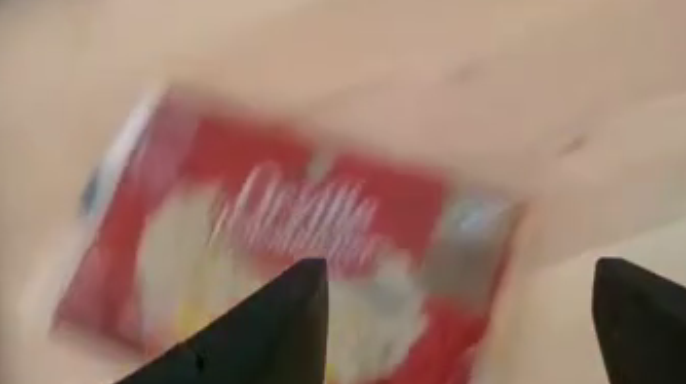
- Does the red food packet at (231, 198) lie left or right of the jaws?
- Left.
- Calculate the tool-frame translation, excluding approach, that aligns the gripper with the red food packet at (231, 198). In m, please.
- 0.074 meters left, 0.043 meters down.
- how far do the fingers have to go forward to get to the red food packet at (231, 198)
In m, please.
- Approx. 0.138 meters.
